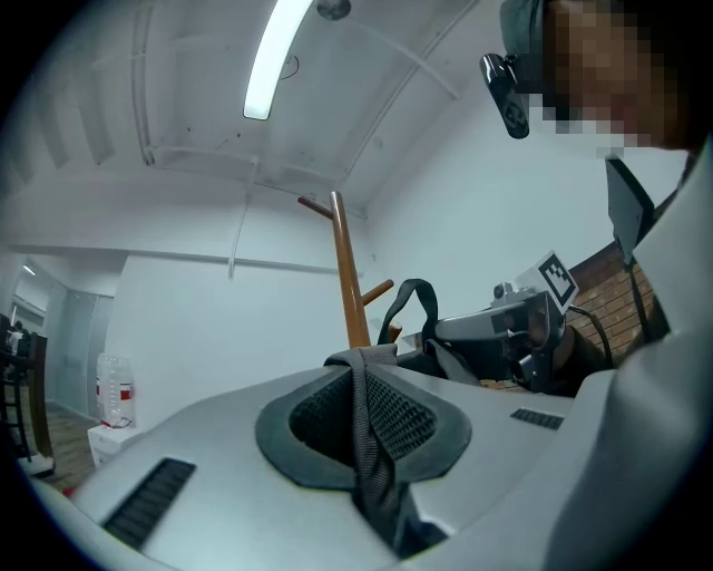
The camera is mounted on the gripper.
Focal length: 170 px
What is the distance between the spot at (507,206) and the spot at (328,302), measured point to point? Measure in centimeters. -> 150.8 cm
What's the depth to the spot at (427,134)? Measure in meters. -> 1.251 m
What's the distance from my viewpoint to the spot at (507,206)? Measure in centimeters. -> 76.5 cm
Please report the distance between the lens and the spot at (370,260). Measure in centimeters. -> 191.8 cm
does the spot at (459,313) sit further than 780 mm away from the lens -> Yes
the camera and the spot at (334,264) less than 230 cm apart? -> Yes
